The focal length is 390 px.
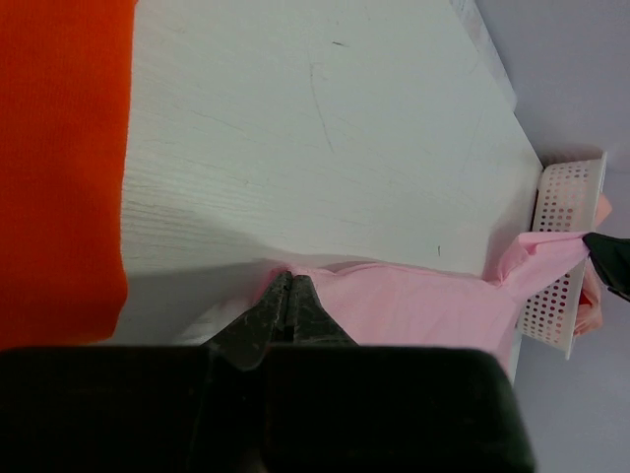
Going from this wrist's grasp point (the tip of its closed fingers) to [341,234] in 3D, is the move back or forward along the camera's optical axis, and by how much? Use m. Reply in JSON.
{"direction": "forward", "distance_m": 0.050}

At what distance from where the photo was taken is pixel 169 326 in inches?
5.02

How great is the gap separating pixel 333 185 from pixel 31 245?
134 millimetres

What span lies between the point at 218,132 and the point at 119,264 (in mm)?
61

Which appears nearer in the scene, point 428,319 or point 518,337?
point 428,319

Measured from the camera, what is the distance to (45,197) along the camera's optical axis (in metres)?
0.077

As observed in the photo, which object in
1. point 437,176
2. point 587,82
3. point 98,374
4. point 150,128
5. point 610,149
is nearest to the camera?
point 98,374

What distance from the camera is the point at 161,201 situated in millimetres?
119

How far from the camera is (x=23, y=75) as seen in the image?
72 mm

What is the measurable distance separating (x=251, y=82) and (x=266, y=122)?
0.016 metres

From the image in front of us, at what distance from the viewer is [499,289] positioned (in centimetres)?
48.1

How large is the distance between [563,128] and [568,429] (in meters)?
0.618

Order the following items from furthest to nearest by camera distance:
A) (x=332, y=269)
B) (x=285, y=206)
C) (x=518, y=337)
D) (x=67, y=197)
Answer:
(x=518, y=337) > (x=332, y=269) > (x=285, y=206) > (x=67, y=197)

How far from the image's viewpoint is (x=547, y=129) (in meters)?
0.567

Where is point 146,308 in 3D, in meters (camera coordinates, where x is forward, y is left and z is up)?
(0.120, 0.050, -0.021)

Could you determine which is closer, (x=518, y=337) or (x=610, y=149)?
(x=610, y=149)

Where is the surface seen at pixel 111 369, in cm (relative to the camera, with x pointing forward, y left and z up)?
(3.3, 1.7, -1.1)

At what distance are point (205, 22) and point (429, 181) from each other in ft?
0.670

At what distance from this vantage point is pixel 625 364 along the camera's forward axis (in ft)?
2.432

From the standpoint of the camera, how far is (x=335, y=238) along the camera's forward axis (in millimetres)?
196

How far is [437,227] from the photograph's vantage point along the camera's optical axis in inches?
12.10

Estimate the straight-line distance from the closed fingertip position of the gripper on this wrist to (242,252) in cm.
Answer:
2.3

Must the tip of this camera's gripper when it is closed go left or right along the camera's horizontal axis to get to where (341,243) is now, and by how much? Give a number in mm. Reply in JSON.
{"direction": "right", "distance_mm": 23}

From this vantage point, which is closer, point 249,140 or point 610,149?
point 249,140

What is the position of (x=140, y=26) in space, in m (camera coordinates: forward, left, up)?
(0.106, 0.046, 0.059)

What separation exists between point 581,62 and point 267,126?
418mm

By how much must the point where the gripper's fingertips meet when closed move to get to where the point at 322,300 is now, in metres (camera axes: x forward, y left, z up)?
(0.039, -0.013, -0.012)
